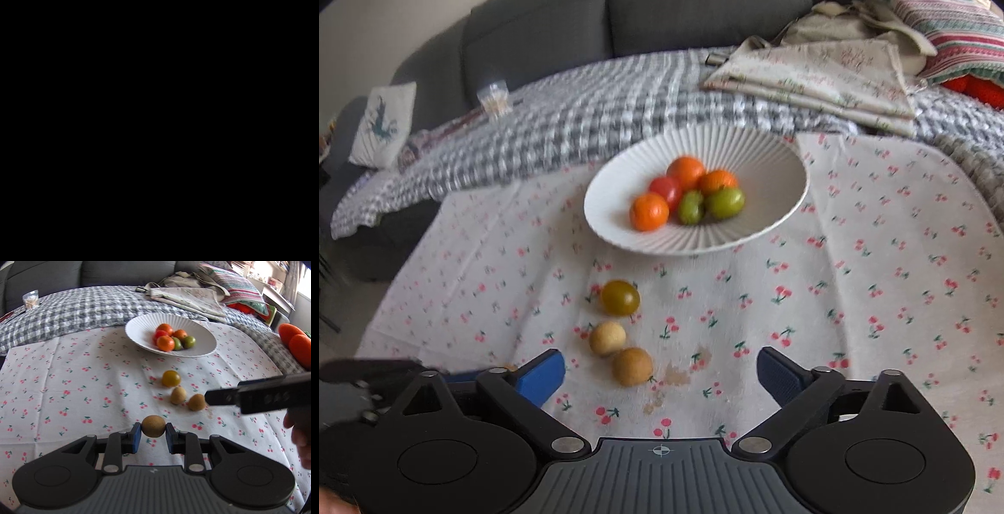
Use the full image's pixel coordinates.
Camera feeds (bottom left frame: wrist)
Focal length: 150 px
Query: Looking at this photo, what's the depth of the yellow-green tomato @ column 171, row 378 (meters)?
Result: 0.239 meters
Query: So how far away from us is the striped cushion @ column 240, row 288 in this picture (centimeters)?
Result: 50.7 centimeters
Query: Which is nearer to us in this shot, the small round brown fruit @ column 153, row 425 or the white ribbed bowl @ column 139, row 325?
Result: The small round brown fruit
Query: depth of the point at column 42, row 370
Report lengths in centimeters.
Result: 24.0 centimeters
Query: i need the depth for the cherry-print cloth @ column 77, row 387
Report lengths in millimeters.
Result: 226 millimeters
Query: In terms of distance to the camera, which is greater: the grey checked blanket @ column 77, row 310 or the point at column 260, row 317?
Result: The point at column 260, row 317
